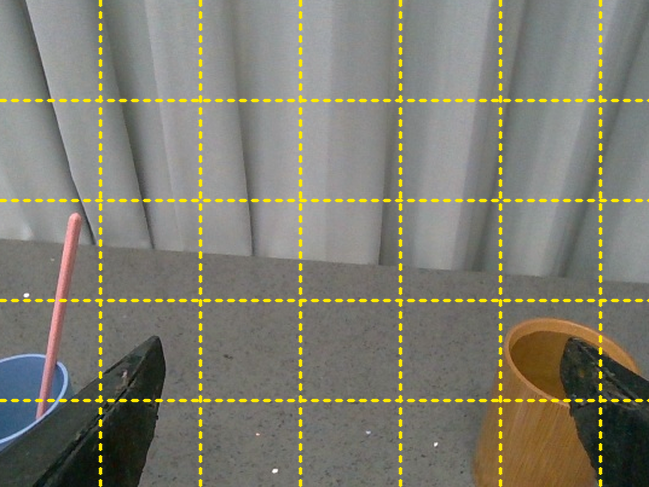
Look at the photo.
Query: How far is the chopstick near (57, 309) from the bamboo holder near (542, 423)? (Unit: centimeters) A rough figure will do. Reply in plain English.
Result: 33 cm
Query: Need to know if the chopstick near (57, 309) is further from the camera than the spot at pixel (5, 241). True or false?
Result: False
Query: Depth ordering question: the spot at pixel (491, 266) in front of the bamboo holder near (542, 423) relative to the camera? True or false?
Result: False
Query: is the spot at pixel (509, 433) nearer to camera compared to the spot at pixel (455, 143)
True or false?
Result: True
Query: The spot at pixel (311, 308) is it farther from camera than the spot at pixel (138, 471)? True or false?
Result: True
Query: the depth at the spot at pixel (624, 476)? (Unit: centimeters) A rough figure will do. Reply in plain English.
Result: About 8 cm.
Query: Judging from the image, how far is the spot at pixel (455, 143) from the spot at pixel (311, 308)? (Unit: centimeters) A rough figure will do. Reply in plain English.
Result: Looks like 25 cm.
